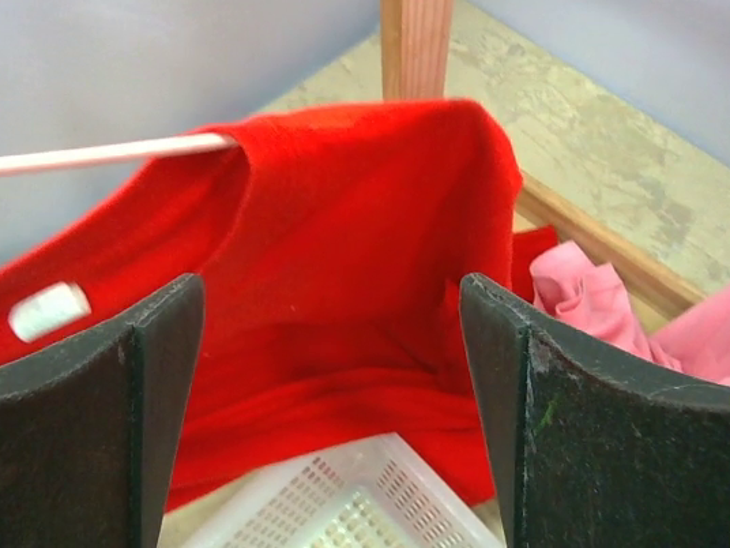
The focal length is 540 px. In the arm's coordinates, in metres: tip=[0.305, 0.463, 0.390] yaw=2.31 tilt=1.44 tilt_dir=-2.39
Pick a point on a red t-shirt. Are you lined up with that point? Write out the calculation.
Red t-shirt: pixel (330, 233)
Spot straight below the gripper: (371, 448)
Offset right in the picture: about -0.007 m
Offset up in the picture: about 0.051 m
Picture right, in the arm's axes = (cos(yaw), sin(yaw)) = (cos(2.31), sin(2.31)) = (-0.674, 0.739)
Picture up, in the arm's axes = (-sin(yaw), cos(yaw)) = (-0.739, -0.674)
Move = offset right * picture right + offset up * picture up = -0.007 * (-0.674, 0.739) + 0.051 * (-0.739, -0.674) = (-0.033, -0.040) m
New position = tip + move = (0.305, 0.463) + (-0.033, -0.040) = (0.272, 0.423) m
Distance to move = sqrt((-0.033)^2 + (-0.040)^2) = 0.052 m
Lined up (within 0.02 m)? 0.052 >= 0.02, so no
